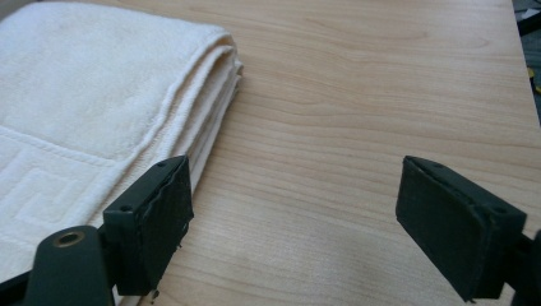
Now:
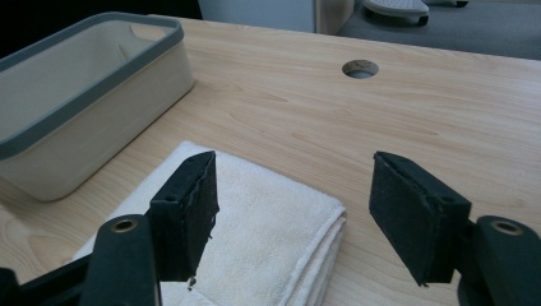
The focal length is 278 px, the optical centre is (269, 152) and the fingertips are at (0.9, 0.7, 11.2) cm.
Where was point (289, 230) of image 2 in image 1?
[159, 61]
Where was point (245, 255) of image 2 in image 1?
[106, 95]
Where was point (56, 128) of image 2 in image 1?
out of view
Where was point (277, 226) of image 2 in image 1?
[146, 59]
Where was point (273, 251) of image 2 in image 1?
[142, 86]
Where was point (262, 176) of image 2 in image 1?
[129, 16]
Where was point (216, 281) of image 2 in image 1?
[64, 122]
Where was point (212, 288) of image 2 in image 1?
[58, 131]
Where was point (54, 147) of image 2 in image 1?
out of view
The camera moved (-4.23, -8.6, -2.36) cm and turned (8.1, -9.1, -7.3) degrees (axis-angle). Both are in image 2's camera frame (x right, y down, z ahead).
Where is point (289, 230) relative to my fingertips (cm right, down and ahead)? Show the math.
In image 1: (159, 61)
Lens distortion: small
With the camera's turn undone = (159, 61) rotated by (-8.1, 9.1, 7.3) degrees = (219, 96)
Disparity in y = 96 - 230 = -134 px
Pixels from centre = 96 - 152 = -56 px
Depth = (focal length * move down - pixels from centre * move ahead) / disparity = (278 * (-8.6) - (-56) * (-2.36)) / (-134) = (-2390.8 - 132.16) / (-134) = -2522.96 / (-134) = 18.8 cm
Right of the camera = (x - centre x) * depth / focal length = (289 - 269) * 18.8 / 278 = 1.4 cm
Down from the camera = (y - centre y) * depth / focal length = (230 - 152) * 18.8 / 278 = 5.3 cm
Offset = (right, down, depth) - fingertips = (1.4, 5.3, 18.8) - (0.9, 0.7, 11.2) = (0.5, 4.6, 7.6) cm
Would closing now pinch that exact spot? no
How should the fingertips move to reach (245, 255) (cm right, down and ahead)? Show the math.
In image 1: (106, 95)
Lens distortion: small
With the camera's turn undone = (106, 95) rotated by (-8.1, 9.1, 7.3) degrees = (169, 122)
Disparity in y = 122 - 255 = -133 px
Pixels from centre = 122 - 152 = -30 px
Depth = (focal length * move down - pixels from centre * move ahead) / disparity = (278 * (-8.6) - (-30) * (-2.36)) / (-133) = (-2390.8 - 70.8) / (-133) = -2461.6 / (-133) = 18.5 cm
Right of the camera = (x - centre x) * depth / focal length = (245 - 269) * 18.5 / 278 = -1.6 cm
Down from the camera = (y - centre y) * depth / focal length = (255 - 152) * 18.5 / 278 = 6.9 cm
Offset = (right, down, depth) - fingertips = (-1.6, 6.9, 18.5) - (0.9, 0.7, 11.2) = (-2.5, 6.2, 7.3) cm
Would closing now pinch that exact spot? no
